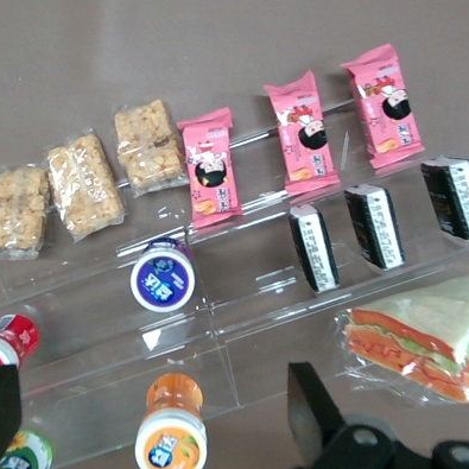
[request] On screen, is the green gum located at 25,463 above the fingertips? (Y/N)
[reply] N
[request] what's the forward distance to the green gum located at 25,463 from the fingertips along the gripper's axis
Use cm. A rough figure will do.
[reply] about 22 centimeters
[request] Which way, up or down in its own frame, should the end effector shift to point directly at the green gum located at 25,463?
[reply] down
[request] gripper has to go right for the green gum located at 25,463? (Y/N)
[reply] N
